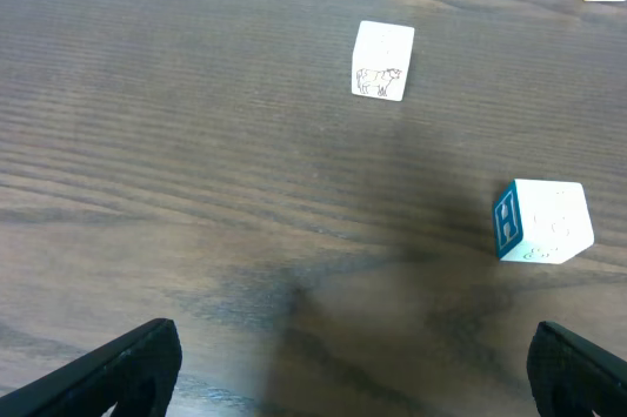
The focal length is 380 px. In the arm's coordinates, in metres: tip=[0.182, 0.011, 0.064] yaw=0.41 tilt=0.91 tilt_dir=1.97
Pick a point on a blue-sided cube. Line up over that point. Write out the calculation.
Blue-sided cube: pixel (506, 210)
Going straight down, the gripper lands at: (343, 364)
Gap right in the picture ≈ 0.075 m
Gap up in the picture ≈ 0.065 m
Picture right, in the arm's axes = (cos(yaw), sin(yaw)) = (cos(0.41), sin(0.41)) = (0.917, 0.399)
Picture up, in the arm's axes = (-sin(yaw), cos(yaw)) = (-0.399, 0.917)
Move = gap right × picture right + gap up × picture up = 0.075 × (0.917, 0.399) + 0.065 × (-0.399, 0.917) = (0.043, 0.090) m
Goal = tip + move = (0.182, 0.011) + (0.043, 0.090) = (0.225, 0.101) m
Length of the move = √(0.043² + 0.090²) = 0.100 m
Lined up before moving (within 0.02 m)? 0.100 ≥ 0.02, so no
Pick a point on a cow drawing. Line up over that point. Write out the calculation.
Cow drawing: pixel (369, 78)
Going straight down, the gripper lands at: (343, 364)
Gap right in the picture ≈ 0.011 m
Gap up in the picture ≈ 0.147 m
Picture right, in the arm's axes = (cos(yaw), sin(yaw)) = (cos(0.41), sin(0.41)) = (0.917, 0.399)
Picture up, in the arm's axes = (-sin(yaw), cos(yaw)) = (-0.399, 0.917)
Move = gap right × picture right + gap up × picture up = 0.011 × (0.917, 0.399) + 0.147 × (-0.399, 0.917) = (-0.049, 0.139) m
Goal = tip + move = (0.182, 0.011) + (-0.049, 0.139) = (0.133, 0.150) m
Length of the move = √((-0.049)² + 0.139²) = 0.147 m
Lined up before moving (within 0.02 m)? 0.147 ≥ 0.02, so no
